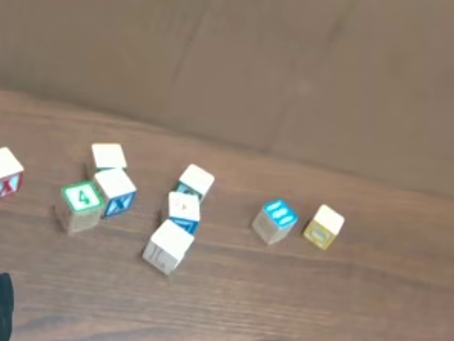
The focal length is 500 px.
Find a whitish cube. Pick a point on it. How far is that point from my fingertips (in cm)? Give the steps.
Where the fingertips would meet: pixel (236, 299), depth ≈ 9.5 cm
Whitish cube: pixel (169, 243), depth ≈ 44.2 cm
Ahead = object depth - fingertip depth = 44.2 - 9.5 = 34.7 cm
Right of the fingertips ≈ -6.3 cm
Down from the fingertips ≈ 7.3 cm
Distance = √(ahead² + right² + down²) = √(34.7² + (-6.3)² + 7.3²) = 36.0 cm
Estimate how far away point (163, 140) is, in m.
0.591
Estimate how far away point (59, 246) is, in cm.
43.0
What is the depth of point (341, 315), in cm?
49.8
